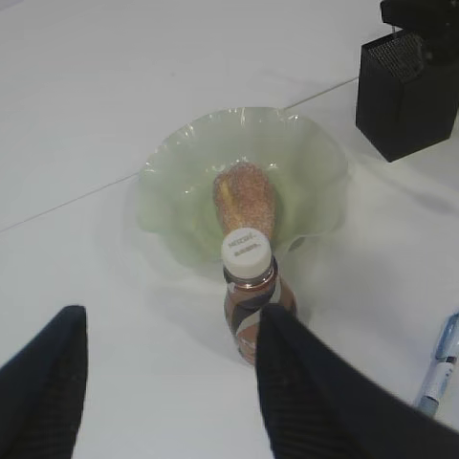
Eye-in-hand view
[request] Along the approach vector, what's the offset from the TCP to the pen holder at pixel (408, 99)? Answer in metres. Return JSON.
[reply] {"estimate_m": 0.355}
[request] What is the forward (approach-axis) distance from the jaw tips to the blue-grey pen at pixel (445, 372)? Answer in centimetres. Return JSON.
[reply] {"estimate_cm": 20.2}
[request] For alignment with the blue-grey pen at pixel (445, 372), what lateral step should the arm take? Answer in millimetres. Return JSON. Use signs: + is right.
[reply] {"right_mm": 217}
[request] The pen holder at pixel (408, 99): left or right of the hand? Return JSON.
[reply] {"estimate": "right"}
